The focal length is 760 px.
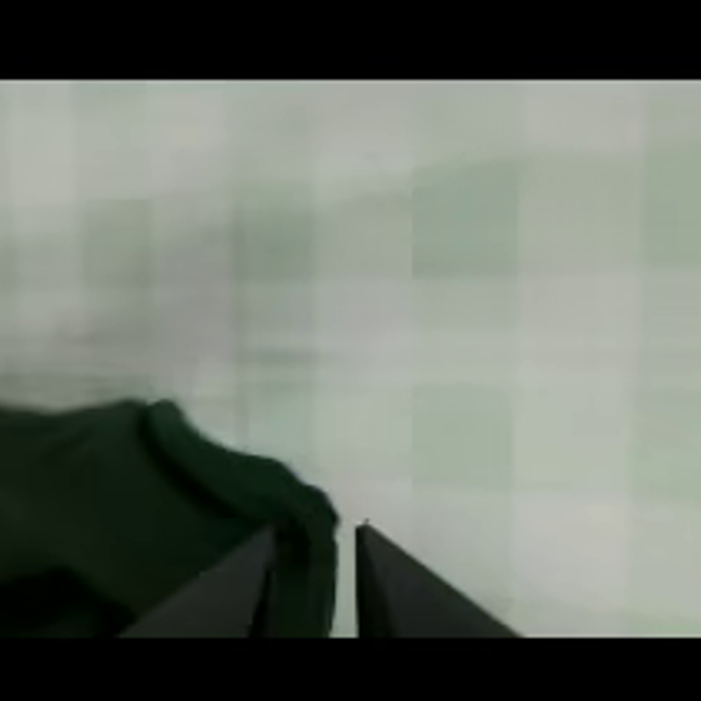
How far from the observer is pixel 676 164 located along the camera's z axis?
243 millimetres

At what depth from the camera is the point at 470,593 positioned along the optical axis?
11.11 inches

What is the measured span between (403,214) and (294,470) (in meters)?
0.108

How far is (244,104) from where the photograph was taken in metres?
0.293

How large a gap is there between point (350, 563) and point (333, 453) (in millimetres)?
43

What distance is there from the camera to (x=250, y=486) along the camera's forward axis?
0.984 feet

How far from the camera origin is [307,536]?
11.59 inches

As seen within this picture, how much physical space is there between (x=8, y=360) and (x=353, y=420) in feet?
0.572

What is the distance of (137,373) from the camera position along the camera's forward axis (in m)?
0.325

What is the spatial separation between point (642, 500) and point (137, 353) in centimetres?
20.6

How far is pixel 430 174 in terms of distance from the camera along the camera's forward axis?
27.0 cm

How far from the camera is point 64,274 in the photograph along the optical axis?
0.333 meters

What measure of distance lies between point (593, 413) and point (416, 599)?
0.135 m

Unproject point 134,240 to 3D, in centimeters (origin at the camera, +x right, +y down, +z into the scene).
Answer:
(-9.0, -4.6, 31.8)

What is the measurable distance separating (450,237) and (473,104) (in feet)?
0.143

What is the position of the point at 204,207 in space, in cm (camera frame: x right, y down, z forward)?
(-5.8, -5.7, 30.4)

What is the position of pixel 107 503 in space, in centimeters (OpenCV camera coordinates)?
(-9.9, 6.2, 30.2)

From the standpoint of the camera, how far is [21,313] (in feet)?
1.131
